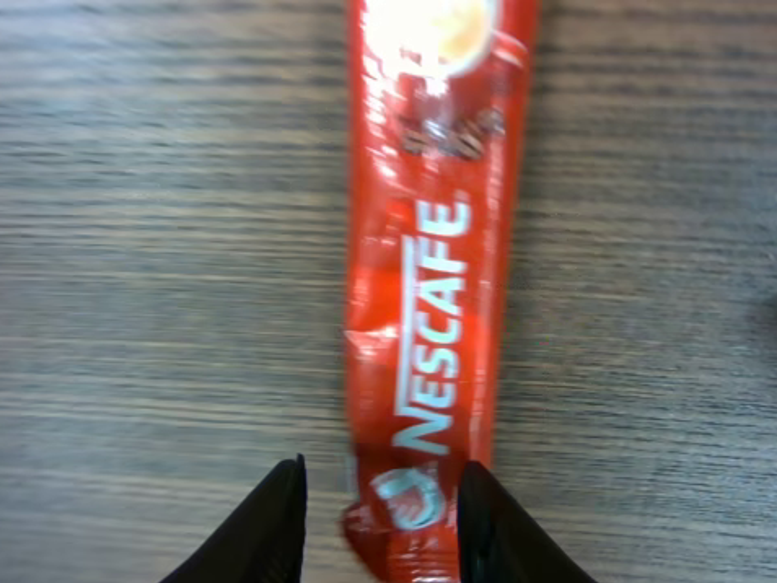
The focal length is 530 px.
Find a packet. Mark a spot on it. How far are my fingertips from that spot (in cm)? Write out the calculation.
Where the fingertips would meet: at (379, 485), depth ≈ 9.5 cm
Packet: at (438, 49), depth ≈ 7.6 cm
Forward = object depth - fingertip depth = 7.6 - 9.5 = -1.9 cm
Right of the fingertips ≈ 0.9 cm
Down from the fingertips ≈ -7.0 cm
Total distance = √(forward² + right² + down²) = √((-1.9)² + 0.9² + (-7.0)²) = 7.3 cm
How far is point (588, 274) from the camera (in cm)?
9.6
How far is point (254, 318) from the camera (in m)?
0.105
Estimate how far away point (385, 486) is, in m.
0.095
